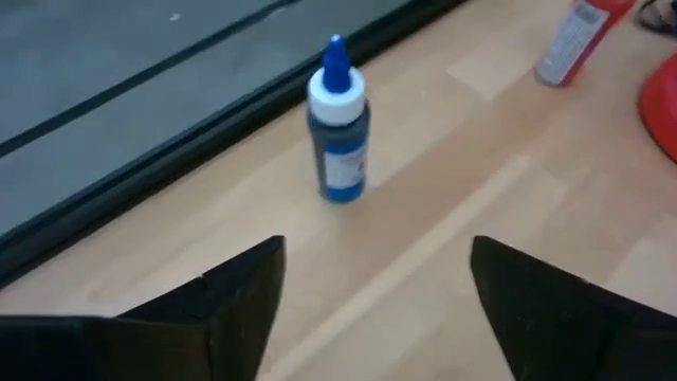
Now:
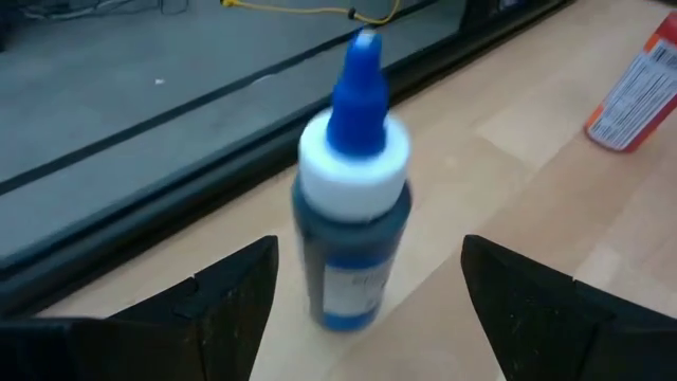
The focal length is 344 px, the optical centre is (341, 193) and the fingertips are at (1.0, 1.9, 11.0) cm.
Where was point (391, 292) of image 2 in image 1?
[371, 177]
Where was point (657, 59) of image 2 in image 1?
[577, 14]
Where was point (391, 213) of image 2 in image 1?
[359, 119]
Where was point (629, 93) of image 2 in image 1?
[561, 39]
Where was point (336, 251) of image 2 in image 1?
[330, 143]
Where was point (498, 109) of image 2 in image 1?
[469, 51]
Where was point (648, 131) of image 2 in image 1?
[576, 69]
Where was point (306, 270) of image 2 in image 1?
[314, 160]
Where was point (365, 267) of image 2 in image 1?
[347, 151]
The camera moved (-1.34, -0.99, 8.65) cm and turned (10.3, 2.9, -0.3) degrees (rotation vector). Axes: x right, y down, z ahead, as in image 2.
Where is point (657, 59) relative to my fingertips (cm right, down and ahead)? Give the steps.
Same point in image 1: (577, 14)
Lens distortion: small
Corrected for the turn = (577, 14) rotated by (-10.3, -2.9, 0.3) degrees = (538, 92)
Shift in x = 538 - 657 = -119 px
Pixels from centre = 538 - 341 = 197 px
Depth = (focal length * move right - pixels from centre * move ahead) / shift = (344 * (-1.34) - 197 * 8.65) / (-119) = (-460.96 - 1704.05) / (-119) = -2165.01 / (-119) = 18.2 cm
Right of the camera ≈ 16.9 cm
Down from the camera ≈ -7.2 cm
Offset = (right, down, depth) - fingertips = (16.9, -7.2, 18.2) - (1.0, 1.9, 11.0) = (15.9, -9.1, 7.2) cm
Between the fingers? no
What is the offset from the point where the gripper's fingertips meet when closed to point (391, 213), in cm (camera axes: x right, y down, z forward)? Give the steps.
Same point in image 1: (359, 119)
Lens distortion: small
Corrected for the turn = (359, 119) rotated by (-10.3, -2.9, 0.3) degrees = (342, 182)
Shift in x = 342 - 391 = -49 px
Pixels from centre = 342 - 341 = 1 px
Depth = (focal length * move right - pixels from centre * move ahead) / shift = (344 * (-1.34) - 1 * 8.65) / (-49) = (-460.96 - 8.65) / (-49) = -469.61 / (-49) = 9.6 cm
Right of the camera = (x - centre x) * depth / focal length = (391 - 341) * 9.6 / 344 = 1.4 cm
Down from the camera = (y - centre y) * depth / focal length = (213 - 193) * 9.6 / 344 = 0.6 cm
Offset = (right, down, depth) - fingertips = (1.4, 0.6, 9.6) - (1.0, 1.9, 11.0) = (0.4, -1.3, -1.4) cm
Between the fingers? maybe
